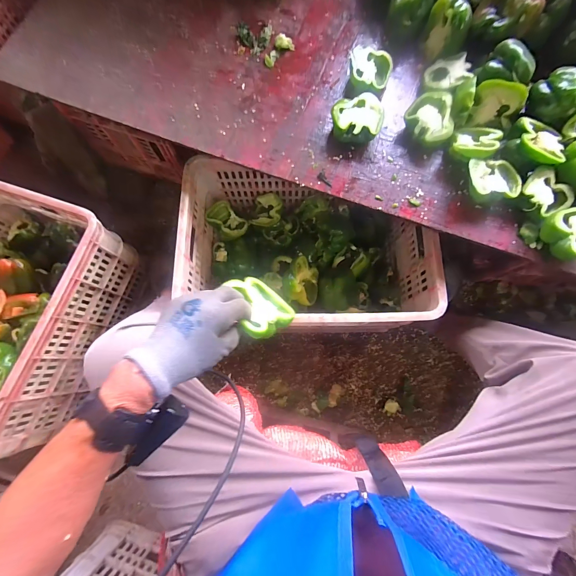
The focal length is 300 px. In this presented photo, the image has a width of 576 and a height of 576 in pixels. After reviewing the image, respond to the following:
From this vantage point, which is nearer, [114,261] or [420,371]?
[114,261]

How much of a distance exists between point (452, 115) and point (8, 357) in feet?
3.373

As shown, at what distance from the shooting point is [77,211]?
1.965 feet

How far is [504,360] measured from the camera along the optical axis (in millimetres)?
512

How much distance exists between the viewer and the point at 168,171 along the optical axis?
874 mm

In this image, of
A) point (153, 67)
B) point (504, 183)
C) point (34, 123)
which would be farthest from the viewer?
point (34, 123)

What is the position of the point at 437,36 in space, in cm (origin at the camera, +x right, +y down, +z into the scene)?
(29.7, -49.9, 58.8)

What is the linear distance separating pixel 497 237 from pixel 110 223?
3.430 feet

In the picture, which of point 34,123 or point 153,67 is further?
point 34,123

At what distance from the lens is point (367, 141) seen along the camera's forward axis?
561mm

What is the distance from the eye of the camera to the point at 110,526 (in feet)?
2.370

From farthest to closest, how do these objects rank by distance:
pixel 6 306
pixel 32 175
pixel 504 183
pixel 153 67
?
pixel 32 175
pixel 6 306
pixel 153 67
pixel 504 183

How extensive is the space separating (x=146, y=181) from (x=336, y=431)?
89.5 centimetres

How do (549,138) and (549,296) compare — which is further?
(549,296)

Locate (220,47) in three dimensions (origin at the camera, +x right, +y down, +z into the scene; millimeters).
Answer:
(-145, -518, 637)

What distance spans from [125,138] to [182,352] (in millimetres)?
773

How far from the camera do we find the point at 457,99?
52.8 centimetres

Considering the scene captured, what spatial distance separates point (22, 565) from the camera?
0.219 meters

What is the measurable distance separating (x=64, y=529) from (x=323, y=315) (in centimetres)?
41.8

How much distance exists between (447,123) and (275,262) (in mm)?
434

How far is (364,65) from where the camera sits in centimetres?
57.9

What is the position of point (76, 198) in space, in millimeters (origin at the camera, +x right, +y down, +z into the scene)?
(-682, -289, 955)

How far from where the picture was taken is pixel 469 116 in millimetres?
543
